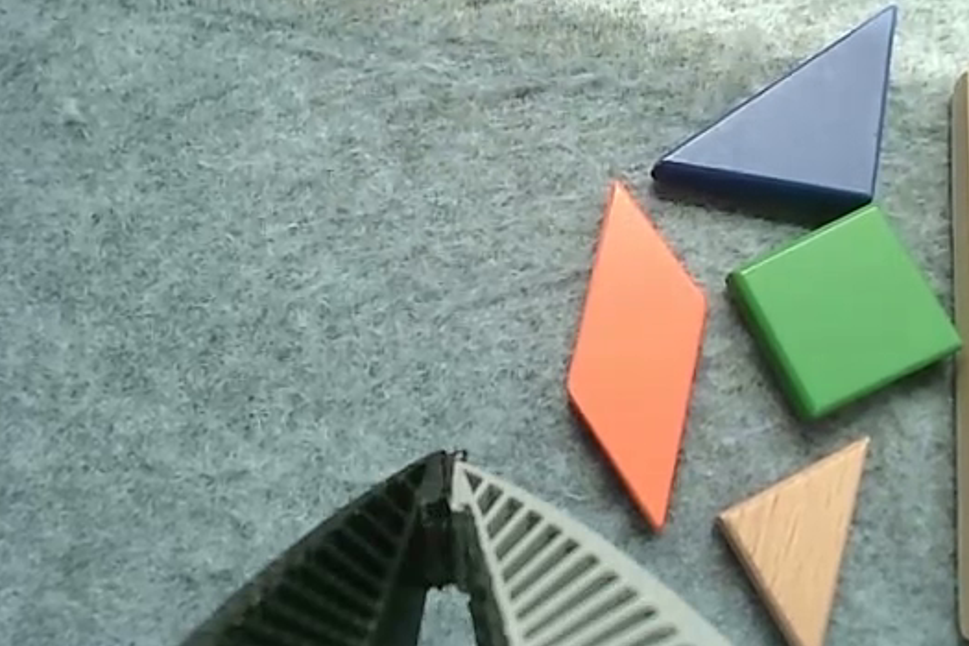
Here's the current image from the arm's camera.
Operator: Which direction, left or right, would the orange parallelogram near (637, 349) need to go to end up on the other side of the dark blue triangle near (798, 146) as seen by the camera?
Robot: Right
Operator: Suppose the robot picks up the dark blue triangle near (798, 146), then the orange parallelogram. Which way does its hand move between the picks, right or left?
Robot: Left
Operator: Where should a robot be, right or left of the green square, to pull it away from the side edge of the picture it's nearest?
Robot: Left
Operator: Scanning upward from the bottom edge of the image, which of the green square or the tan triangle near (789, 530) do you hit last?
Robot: The green square
